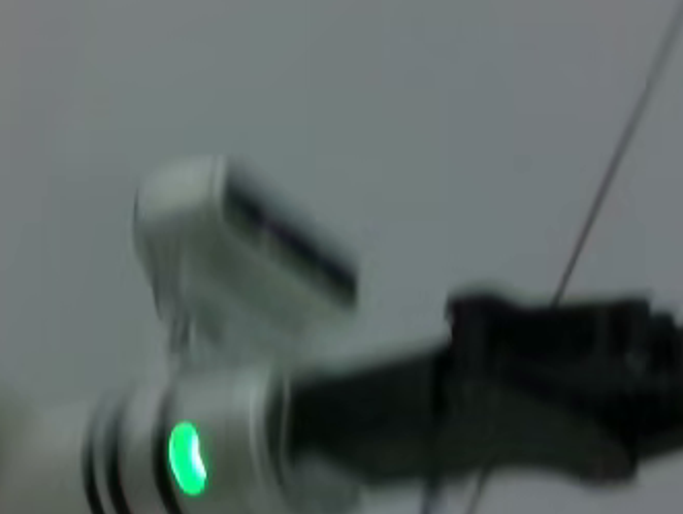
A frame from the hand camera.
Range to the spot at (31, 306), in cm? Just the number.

68.5

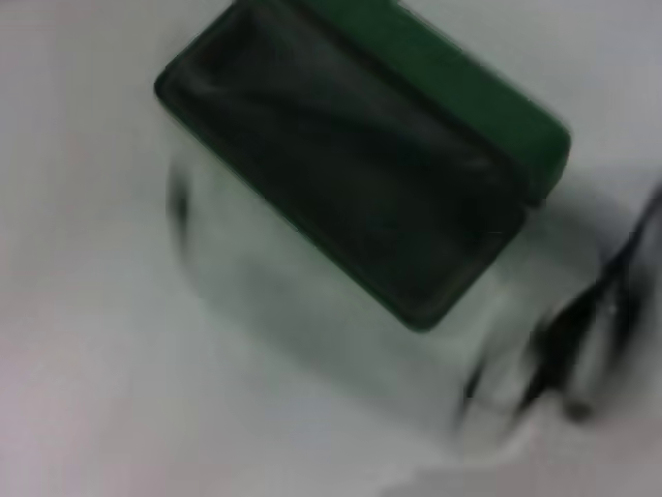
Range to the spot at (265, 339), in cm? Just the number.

26.6

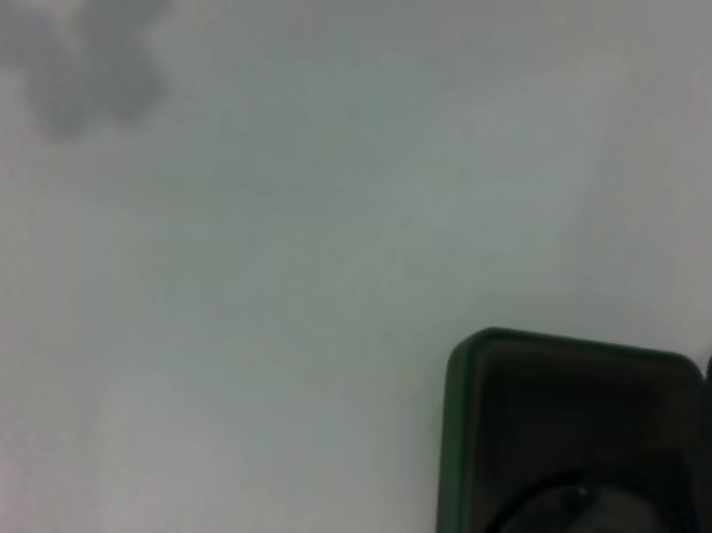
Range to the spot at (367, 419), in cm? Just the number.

24.3

